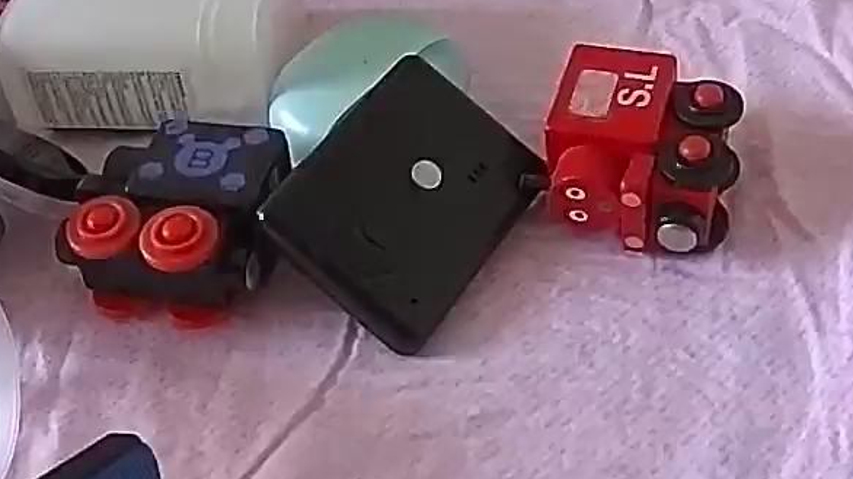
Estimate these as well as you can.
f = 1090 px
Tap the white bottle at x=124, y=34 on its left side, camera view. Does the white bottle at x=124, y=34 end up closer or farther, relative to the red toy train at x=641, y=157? closer
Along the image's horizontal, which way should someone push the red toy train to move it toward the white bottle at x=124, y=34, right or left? left
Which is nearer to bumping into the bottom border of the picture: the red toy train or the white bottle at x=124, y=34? the red toy train
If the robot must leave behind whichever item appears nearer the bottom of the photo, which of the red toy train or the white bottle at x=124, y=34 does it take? the white bottle
